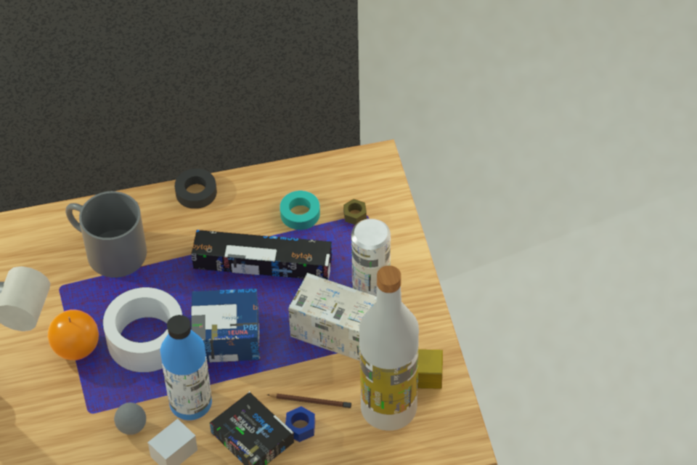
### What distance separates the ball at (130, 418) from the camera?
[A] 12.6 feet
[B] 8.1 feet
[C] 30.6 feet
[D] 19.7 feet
[B] 8.1 feet

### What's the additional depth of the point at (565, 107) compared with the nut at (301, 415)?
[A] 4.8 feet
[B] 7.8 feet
[A] 4.8 feet

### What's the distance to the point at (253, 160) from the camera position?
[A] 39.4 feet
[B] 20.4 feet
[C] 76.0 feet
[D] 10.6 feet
[D] 10.6 feet

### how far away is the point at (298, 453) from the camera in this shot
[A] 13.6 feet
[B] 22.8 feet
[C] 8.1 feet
[C] 8.1 feet

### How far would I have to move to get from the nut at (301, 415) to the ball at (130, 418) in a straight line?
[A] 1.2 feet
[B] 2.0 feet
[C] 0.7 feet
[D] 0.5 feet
[C] 0.7 feet

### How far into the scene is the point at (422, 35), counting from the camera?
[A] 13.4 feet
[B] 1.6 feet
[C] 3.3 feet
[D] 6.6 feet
[A] 13.4 feet

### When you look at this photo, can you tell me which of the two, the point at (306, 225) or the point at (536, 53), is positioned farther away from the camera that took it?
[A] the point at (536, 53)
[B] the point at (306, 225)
[A] the point at (536, 53)

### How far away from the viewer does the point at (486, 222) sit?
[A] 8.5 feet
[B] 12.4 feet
[B] 12.4 feet

